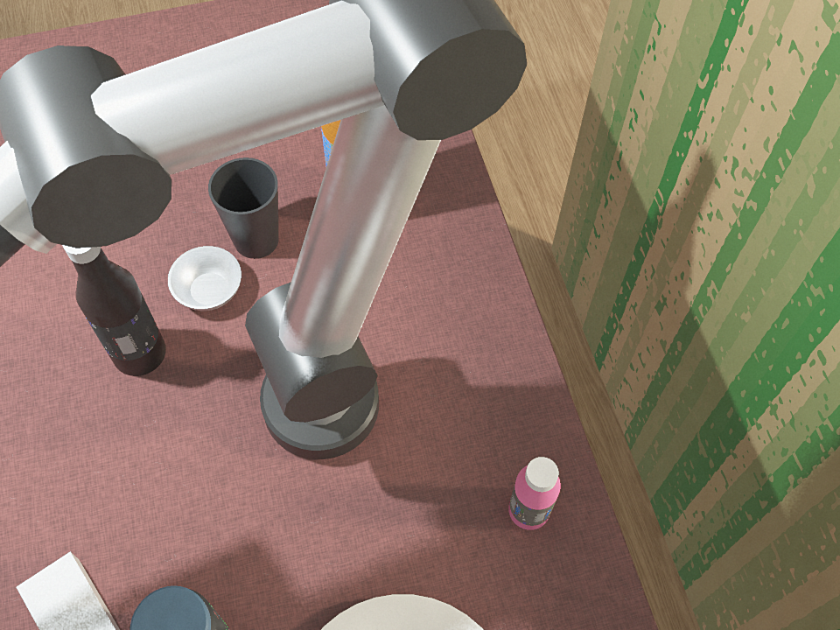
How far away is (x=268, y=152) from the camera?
124.5cm

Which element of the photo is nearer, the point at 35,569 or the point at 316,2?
the point at 35,569

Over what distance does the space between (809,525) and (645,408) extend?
0.560 meters

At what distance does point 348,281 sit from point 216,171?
1.155ft

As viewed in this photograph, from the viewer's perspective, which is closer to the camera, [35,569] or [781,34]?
[35,569]

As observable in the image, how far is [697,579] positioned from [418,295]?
3.213ft

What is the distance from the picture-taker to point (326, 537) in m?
1.011

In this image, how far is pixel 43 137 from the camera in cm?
64.7

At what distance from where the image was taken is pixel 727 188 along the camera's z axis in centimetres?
135.1

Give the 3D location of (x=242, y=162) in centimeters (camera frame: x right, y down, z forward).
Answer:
(-19.8, -17.1, 110.6)

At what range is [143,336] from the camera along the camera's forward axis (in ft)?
3.403

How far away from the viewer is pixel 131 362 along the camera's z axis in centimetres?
106.6

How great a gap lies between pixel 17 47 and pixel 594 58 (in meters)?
1.592

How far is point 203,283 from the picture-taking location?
114.9 cm

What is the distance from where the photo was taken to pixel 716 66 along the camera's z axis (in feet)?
4.277

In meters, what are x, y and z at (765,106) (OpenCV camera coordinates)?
(0.421, -0.255, 1.206)

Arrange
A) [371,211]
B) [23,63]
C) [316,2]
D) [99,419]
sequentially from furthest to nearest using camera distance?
[316,2] > [99,419] > [371,211] > [23,63]
